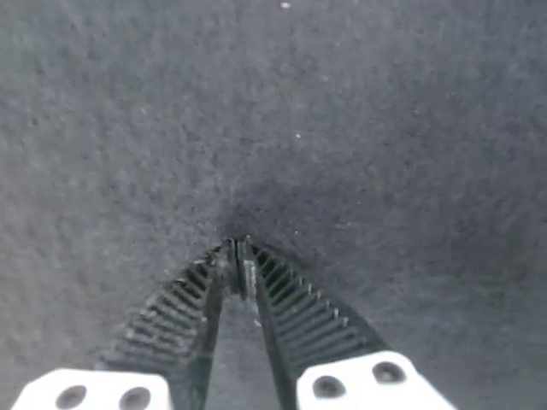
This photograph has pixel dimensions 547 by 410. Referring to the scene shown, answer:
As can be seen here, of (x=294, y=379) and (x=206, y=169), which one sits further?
(x=206, y=169)

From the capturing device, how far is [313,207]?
0.417ft

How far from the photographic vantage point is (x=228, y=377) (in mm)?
152

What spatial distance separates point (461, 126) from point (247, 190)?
68mm

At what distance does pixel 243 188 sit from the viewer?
12.5 centimetres

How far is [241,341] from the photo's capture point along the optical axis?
14.3 cm

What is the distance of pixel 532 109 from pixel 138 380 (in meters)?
0.126

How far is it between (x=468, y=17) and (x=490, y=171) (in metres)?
0.046

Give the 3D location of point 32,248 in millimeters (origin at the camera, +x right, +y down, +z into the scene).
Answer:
(-79, 16, 131)

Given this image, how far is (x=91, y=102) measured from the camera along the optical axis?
11.4 centimetres

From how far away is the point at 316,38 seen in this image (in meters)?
0.108

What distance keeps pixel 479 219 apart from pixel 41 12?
145 millimetres

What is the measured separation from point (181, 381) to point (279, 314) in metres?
0.028

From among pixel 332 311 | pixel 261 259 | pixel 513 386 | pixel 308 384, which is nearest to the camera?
pixel 308 384

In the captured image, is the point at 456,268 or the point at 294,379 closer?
the point at 294,379

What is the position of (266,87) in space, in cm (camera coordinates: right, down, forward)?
(-0.1, -3.3, 11.3)

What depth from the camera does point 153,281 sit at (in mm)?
136

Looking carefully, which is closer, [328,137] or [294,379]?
[294,379]

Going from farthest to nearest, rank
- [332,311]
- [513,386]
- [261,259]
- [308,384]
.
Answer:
1. [513,386]
2. [261,259]
3. [332,311]
4. [308,384]

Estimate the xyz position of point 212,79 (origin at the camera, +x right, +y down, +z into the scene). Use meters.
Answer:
(-0.016, -0.035, 0.112)

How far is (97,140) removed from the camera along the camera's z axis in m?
0.118

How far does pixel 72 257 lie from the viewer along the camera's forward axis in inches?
5.20
